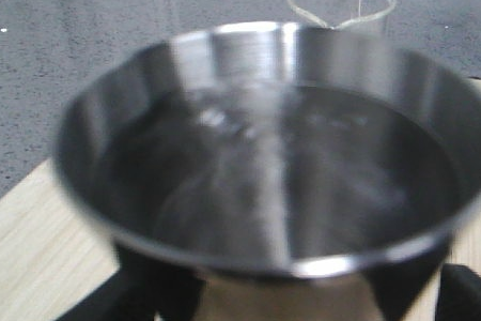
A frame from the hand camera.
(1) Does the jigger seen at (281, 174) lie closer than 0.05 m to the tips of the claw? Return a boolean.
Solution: true
